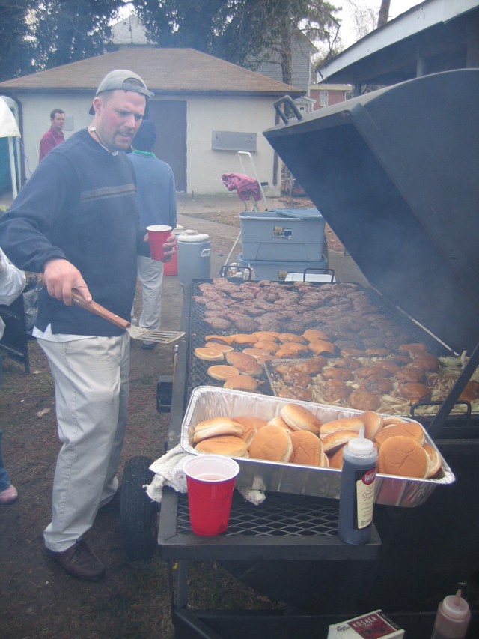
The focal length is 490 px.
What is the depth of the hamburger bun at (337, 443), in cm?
197.1
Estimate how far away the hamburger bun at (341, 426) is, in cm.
210.5
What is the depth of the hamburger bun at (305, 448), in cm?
187.3
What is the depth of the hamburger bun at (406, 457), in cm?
180.4
